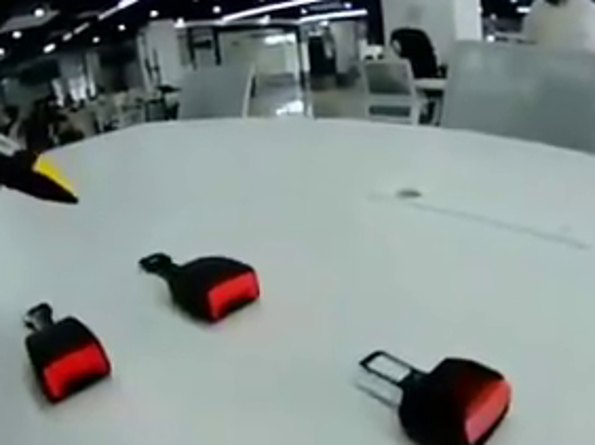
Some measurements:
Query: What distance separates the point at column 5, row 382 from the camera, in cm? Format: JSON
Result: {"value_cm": 26.2}
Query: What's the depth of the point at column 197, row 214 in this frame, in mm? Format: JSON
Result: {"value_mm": 576}
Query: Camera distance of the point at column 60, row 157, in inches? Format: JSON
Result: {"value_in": 52.9}
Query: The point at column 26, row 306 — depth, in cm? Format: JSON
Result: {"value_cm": 37.3}
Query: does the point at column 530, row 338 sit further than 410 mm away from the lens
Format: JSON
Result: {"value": false}
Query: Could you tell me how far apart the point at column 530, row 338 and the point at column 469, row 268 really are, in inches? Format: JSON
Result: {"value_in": 4.3}
